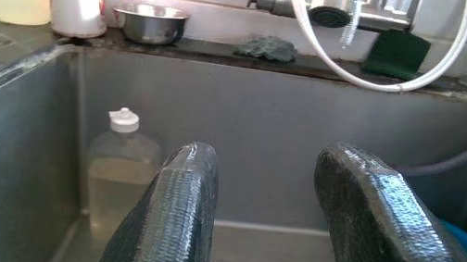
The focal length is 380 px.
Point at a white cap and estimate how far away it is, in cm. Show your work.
Position in the image: (123, 120)
Opposite edges: (111, 122), (138, 118)
Size in the image = sqrt((138 - 111)**2 + (122 - 118)**2) = 27 px
Real size ~ 2.7 cm
Distance from the camera = focal length * real size / size in the image = 380 * 2.7 / 27 = 38.0 cm
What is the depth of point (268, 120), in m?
0.435
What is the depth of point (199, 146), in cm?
9.3
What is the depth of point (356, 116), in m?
0.437
